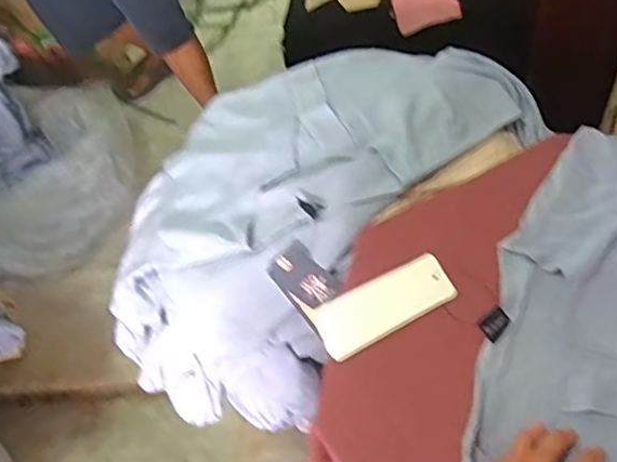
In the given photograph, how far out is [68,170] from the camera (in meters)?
1.484

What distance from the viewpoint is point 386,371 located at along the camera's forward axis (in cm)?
50.2

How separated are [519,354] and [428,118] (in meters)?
0.347

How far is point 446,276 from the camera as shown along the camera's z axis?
1.738 ft

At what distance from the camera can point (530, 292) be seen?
0.497 m

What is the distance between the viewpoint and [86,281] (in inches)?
63.24

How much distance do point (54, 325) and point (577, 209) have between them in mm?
1292

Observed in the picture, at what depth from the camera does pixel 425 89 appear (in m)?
0.752

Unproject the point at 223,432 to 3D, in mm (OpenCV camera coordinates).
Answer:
(-173, 433, 1377)

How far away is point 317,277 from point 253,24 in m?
1.554

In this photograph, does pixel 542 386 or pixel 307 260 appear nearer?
pixel 542 386

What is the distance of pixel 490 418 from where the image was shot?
464 mm

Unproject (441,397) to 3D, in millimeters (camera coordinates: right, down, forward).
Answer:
(110, 137, 493)

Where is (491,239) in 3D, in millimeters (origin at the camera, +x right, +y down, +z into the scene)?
(165, 8, 528)

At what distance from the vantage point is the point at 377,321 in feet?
1.696

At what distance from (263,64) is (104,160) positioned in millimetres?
698

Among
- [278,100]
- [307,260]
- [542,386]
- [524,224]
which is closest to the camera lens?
[542,386]

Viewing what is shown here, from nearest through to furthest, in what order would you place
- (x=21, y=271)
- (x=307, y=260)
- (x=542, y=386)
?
(x=542, y=386), (x=307, y=260), (x=21, y=271)

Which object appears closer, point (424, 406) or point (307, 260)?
point (424, 406)

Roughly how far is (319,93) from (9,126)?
939 millimetres

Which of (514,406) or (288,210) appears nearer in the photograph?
(514,406)

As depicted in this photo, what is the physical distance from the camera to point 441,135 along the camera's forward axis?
28.28 inches

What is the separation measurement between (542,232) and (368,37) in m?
0.623
